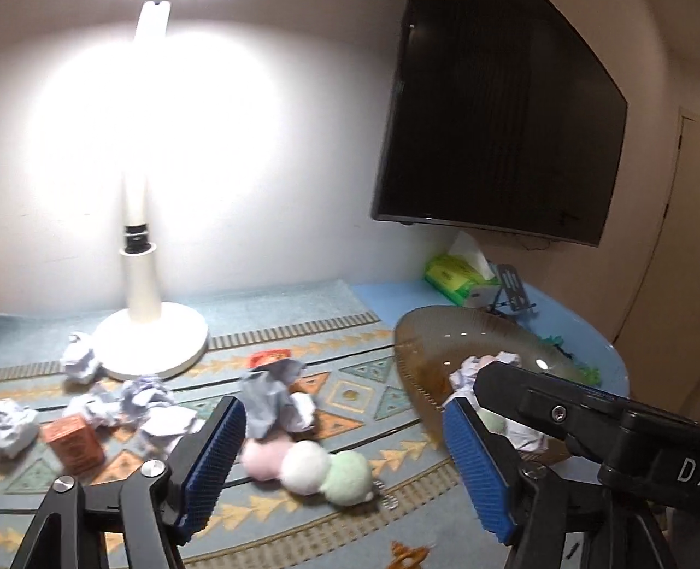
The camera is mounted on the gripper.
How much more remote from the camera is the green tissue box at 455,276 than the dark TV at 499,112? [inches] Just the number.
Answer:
6
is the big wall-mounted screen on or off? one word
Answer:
Off
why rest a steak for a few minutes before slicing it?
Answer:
Resting helps the meat hold on to its juices, so less runs out when you cut it.
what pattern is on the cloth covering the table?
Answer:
It has striped bands with triangles, diamonds and leaf-like or arrow-like motifs.
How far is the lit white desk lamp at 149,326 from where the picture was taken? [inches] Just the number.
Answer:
15
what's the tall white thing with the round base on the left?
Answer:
It's a desk lamp.
